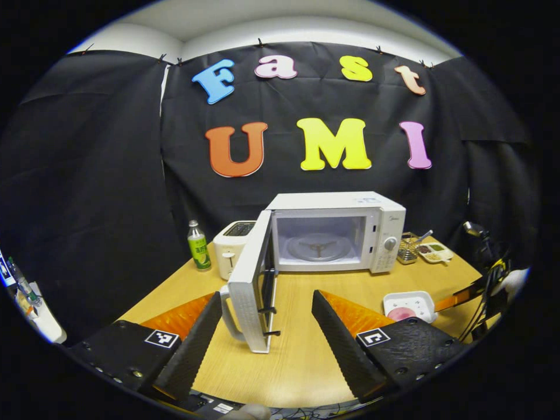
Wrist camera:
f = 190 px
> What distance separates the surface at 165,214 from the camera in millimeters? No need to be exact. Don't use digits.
seven hundred eighty-eight millimetres
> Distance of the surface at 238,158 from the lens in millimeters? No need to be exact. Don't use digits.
eight hundred eight millimetres
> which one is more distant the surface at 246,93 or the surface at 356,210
the surface at 246,93
